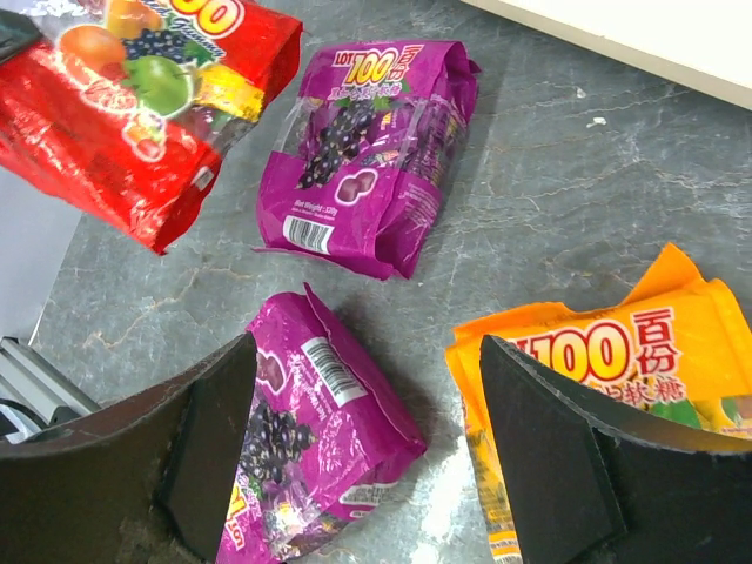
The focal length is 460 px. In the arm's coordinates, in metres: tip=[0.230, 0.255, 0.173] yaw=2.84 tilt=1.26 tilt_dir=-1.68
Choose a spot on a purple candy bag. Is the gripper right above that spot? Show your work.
Purple candy bag: pixel (333, 440)
Going straight down, the gripper lands at: (468, 379)
Gap right in the image ≈ -0.081 m
Gap up in the image ≈ -0.027 m
Image right, in the arm's axes = (cos(yaw), sin(yaw)) = (cos(2.84), sin(2.84)) = (-0.955, 0.297)
Image up, in the arm's axes = (-sin(yaw), cos(yaw)) = (-0.297, -0.955)
Move = gap right × image right + gap up × image up = -0.081 × (-0.955, 0.297) + (-0.027) × (-0.297, -0.955) = (0.085, 0.002) m
New position = tip + move = (0.230, 0.255) + (0.085, 0.002) = (0.315, 0.257) m
Length of the move = √(0.085² + 0.002²) = 0.085 m
Lined up (within 0.02 m)? 0.085 ≥ 0.02, so no
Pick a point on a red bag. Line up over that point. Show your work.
Red bag: pixel (115, 126)
Going straight down, the gripper lands at: (468, 379)
Gap right in the image ≈ -0.163 m
Gap up in the image ≈ 0.147 m
Image right, in the arm's axes = (cos(yaw), sin(yaw)) = (cos(2.84), sin(2.84)) = (-0.955, 0.297)
Image up, in the arm's axes = (-sin(yaw), cos(yaw)) = (-0.297, -0.955)
Move = gap right × image right + gap up × image up = -0.163 × (-0.955, 0.297) + 0.147 × (-0.297, -0.955) = (0.112, -0.189) m
New position = tip + move = (0.230, 0.255) + (0.112, -0.189) = (0.342, 0.066) m
Length of the move = √(0.112² + (-0.189)²) = 0.220 m
Lined up before moving (within 0.02 m)? 0.220 ≥ 0.02, so no
